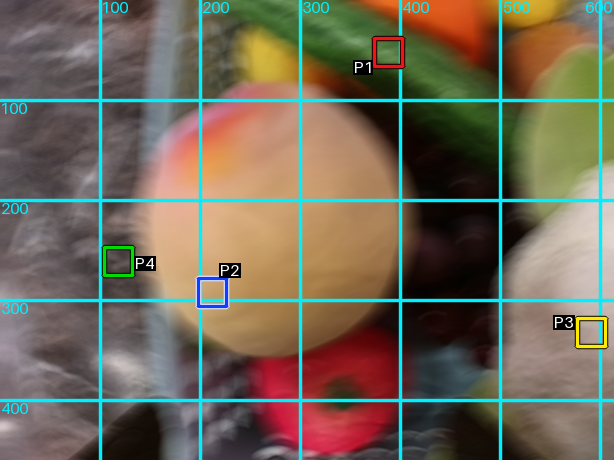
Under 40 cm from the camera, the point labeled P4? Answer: yes
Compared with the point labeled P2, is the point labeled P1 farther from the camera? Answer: yes
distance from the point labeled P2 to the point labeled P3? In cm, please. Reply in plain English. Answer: My estimate is 8.7 cm.
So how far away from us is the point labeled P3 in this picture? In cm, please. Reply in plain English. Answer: 6.7 cm.
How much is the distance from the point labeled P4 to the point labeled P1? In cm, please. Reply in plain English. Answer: Best guess: 19.4 cm.
